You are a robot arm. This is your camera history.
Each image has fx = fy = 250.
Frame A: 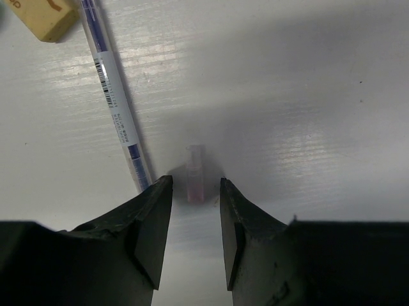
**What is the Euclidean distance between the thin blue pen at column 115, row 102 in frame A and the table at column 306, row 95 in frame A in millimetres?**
~101 millimetres

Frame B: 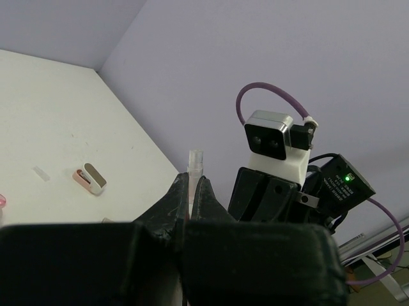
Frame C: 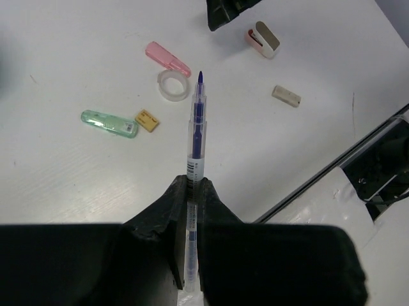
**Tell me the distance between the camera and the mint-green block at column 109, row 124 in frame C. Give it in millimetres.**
~384 millimetres

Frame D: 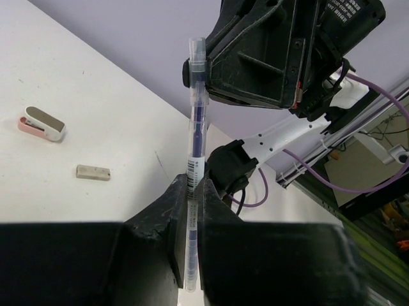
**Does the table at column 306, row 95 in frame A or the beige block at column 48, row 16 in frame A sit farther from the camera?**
the table

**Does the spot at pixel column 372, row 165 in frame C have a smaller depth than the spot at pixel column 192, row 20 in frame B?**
yes

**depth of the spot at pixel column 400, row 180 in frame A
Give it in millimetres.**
~151 millimetres

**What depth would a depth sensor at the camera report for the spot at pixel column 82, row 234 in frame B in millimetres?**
~33 millimetres

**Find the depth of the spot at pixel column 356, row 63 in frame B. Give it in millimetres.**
~643 millimetres

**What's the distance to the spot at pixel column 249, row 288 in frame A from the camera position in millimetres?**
~65 millimetres

